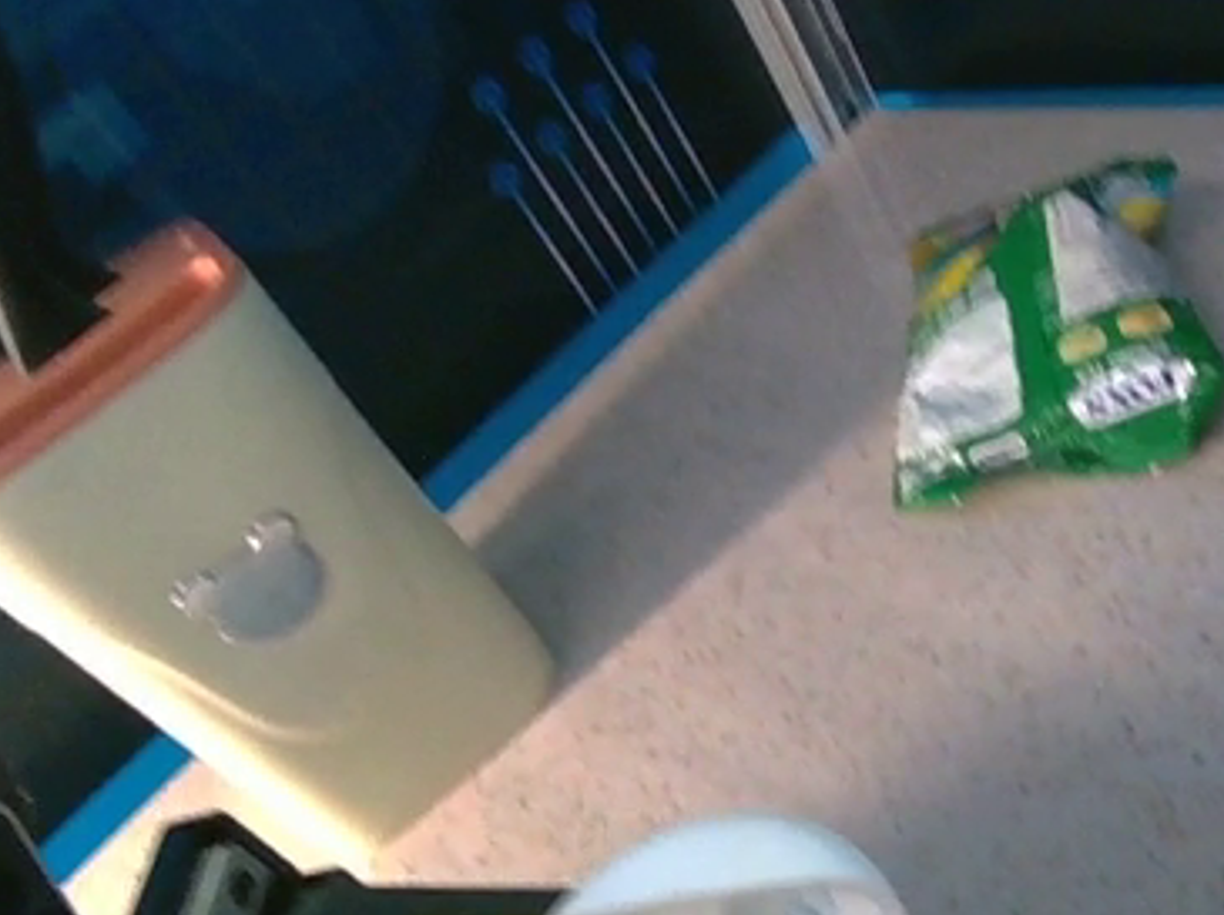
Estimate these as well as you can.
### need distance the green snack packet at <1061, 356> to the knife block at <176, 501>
roughly 12.1 in

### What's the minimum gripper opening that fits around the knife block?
roughly 4.8 in

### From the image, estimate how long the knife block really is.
roughly 8.1 in

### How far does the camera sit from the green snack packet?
roughly 19.1 in

